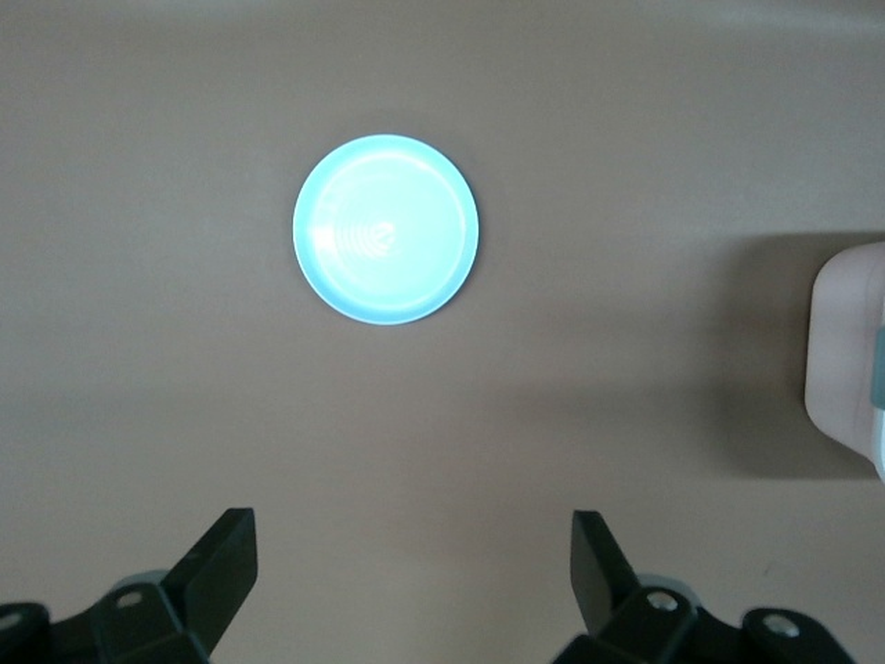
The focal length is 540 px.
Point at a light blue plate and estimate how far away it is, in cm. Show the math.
Position in the image: (385, 224)
Endpoints: (385, 136), (385, 324)
Apparent size = 324 - 136 = 188 px
Actual size ~ 18.5 cm
Depth = focal length * actual size / apparent size = 540 * 18.5 / 188 = 53.1 cm
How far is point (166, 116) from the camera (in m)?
0.54
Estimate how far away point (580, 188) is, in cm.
53.5
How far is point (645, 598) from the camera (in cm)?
10.7
